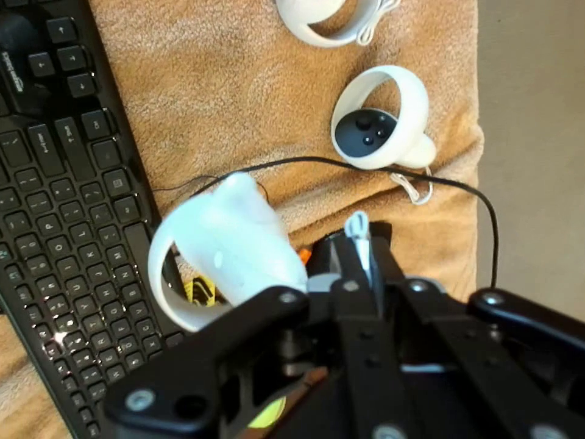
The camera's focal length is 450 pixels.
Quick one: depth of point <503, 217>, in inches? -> Around 70.1 in.
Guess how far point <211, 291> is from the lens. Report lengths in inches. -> Around 17.2 in.
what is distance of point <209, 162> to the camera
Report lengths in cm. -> Around 40.5 cm.
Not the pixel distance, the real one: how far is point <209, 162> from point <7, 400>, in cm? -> Around 27.9 cm.
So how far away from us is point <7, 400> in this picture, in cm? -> Around 38.8 cm.
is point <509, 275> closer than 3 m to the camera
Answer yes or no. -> Yes.
